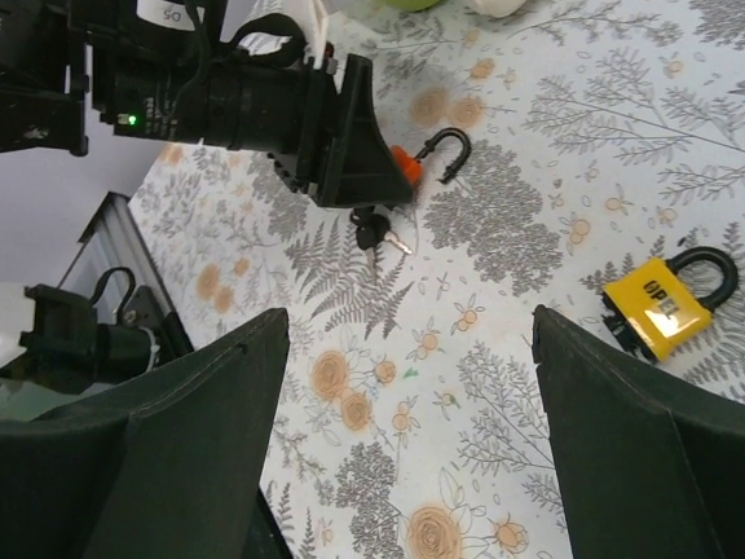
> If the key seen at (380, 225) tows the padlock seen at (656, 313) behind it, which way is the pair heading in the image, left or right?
left
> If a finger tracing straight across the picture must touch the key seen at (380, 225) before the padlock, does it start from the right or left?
left
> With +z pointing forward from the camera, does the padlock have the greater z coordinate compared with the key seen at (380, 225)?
no
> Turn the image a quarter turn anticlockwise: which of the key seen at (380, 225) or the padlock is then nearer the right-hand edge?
the padlock
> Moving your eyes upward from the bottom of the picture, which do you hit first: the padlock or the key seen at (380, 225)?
the padlock
